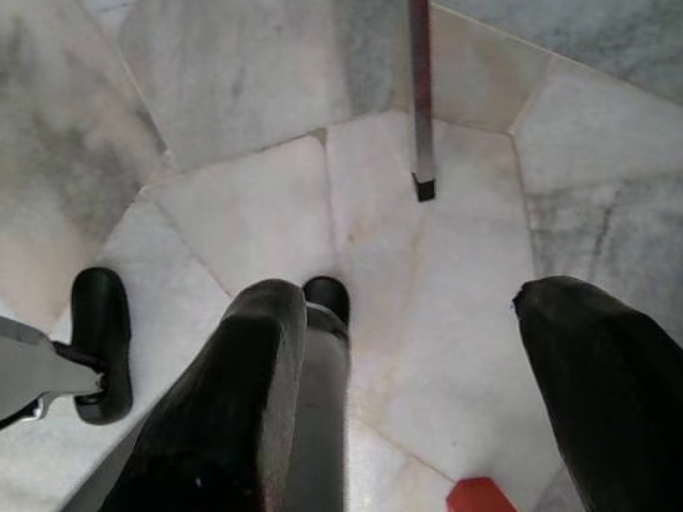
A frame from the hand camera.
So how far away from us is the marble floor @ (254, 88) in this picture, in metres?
0.632 m
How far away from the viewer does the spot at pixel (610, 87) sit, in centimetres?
62.0 cm
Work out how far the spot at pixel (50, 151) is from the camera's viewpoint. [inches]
25.3 in
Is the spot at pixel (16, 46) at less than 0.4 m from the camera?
No
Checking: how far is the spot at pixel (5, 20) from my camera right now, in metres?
0.644 m
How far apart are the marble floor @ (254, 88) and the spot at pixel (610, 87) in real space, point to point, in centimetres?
44.8 cm
